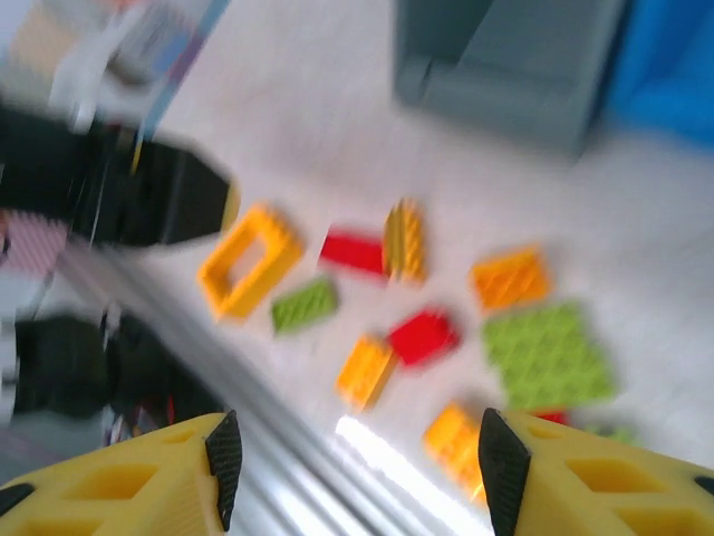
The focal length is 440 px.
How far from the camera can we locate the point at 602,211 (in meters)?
0.302

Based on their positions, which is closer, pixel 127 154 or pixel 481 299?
pixel 127 154

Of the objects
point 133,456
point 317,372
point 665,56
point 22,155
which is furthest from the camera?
point 317,372

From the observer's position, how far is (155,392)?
0.437 meters

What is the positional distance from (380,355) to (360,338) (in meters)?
0.038

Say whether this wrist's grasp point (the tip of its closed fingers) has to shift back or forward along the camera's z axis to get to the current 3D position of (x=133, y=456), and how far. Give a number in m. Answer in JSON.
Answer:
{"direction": "back", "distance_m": 0.023}

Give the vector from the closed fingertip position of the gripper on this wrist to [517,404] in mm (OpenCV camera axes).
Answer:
(105, 52, 188)

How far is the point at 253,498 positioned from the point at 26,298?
489mm

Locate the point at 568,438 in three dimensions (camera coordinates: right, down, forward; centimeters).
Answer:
(3.7, 2.9, 7.5)

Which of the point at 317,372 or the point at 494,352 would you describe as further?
the point at 317,372

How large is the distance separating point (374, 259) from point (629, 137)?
0.667 feet

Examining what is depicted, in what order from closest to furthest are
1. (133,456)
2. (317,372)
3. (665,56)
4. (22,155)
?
(133,456) < (22,155) < (665,56) < (317,372)

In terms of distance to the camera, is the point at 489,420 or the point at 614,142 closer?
the point at 489,420

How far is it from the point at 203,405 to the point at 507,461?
39.8 centimetres

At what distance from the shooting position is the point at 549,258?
31.1 cm

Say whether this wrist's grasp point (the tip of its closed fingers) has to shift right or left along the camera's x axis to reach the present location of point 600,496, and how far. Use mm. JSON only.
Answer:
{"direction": "right", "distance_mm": 32}

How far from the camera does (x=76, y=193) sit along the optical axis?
21.7cm

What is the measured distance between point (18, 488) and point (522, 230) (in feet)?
1.057

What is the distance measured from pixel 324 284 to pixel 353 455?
14.3 centimetres

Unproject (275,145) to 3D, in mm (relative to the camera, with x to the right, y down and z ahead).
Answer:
(-84, -135, 479)

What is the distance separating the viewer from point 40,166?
202mm

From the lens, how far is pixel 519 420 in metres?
0.083

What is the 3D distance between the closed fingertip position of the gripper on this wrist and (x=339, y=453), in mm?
283

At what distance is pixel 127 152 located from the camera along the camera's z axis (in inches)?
8.37

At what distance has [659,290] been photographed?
27.4 centimetres

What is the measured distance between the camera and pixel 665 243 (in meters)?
0.279

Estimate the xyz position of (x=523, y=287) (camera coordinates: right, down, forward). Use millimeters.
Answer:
(116, 12, 296)
